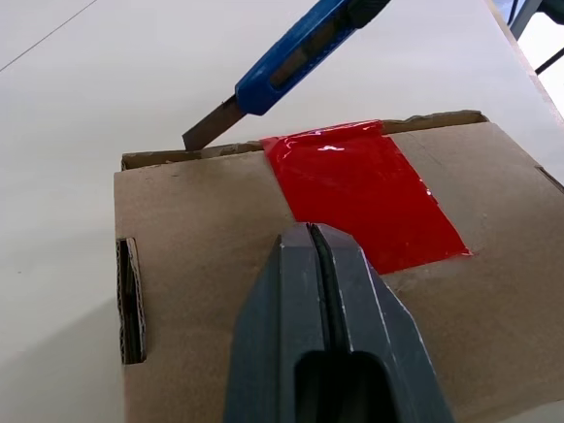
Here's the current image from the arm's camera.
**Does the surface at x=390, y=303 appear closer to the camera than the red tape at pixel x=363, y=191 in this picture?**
Yes.

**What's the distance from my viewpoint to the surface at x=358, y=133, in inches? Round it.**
6 inches.

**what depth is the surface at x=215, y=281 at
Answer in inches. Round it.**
4 inches.

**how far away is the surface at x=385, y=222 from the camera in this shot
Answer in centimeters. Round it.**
11 centimeters.

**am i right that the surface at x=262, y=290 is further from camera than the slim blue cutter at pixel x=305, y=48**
No.

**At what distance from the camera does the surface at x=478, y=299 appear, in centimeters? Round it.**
10 centimeters.

